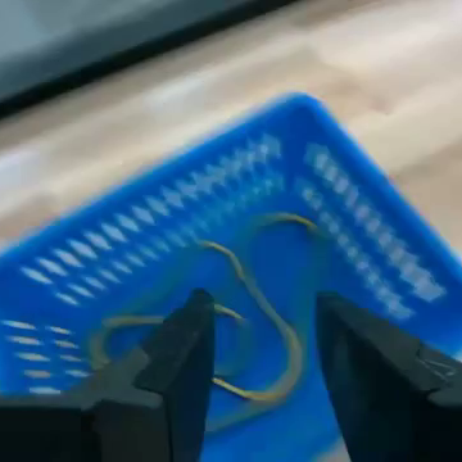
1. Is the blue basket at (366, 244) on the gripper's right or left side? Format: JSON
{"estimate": "right"}
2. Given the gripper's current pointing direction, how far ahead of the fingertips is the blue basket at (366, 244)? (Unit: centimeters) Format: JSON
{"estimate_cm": 6.7}
